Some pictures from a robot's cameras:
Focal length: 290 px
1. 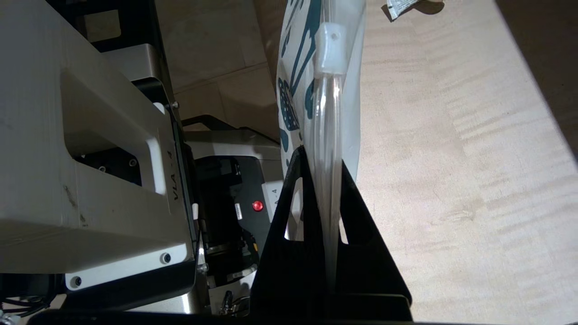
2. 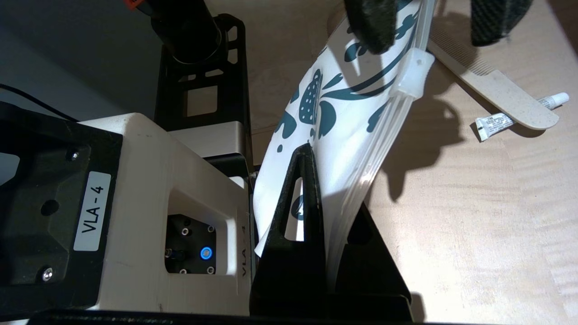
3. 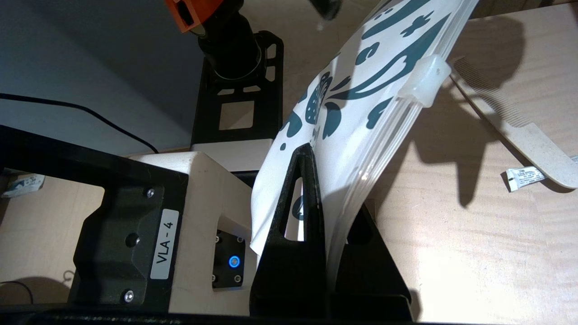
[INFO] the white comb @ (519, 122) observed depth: 267mm
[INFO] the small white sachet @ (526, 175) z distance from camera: 247mm
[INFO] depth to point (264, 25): 558mm
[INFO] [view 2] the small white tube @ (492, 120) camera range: 238mm
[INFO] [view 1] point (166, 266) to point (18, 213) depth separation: 185mm
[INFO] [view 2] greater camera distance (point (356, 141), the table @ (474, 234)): the table @ (474, 234)
